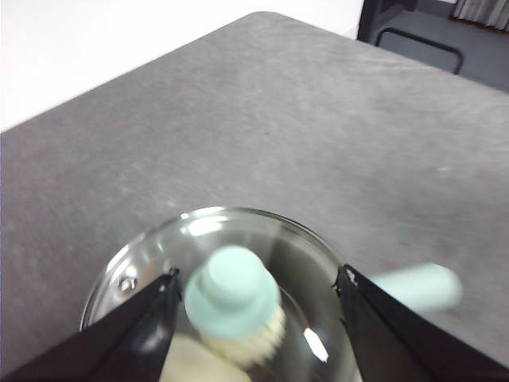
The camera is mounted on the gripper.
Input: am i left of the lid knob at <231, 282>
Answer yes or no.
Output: No
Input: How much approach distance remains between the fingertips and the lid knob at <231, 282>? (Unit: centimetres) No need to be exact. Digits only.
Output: 4
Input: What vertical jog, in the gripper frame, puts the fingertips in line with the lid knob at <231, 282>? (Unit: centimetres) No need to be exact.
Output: 3 down
